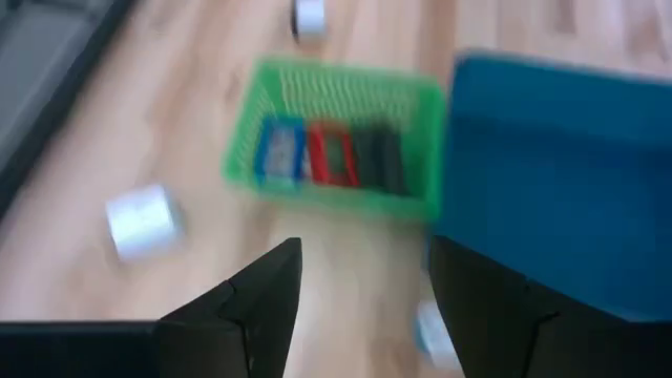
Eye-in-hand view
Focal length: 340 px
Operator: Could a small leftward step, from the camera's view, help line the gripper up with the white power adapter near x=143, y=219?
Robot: yes
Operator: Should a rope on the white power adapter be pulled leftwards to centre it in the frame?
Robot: no
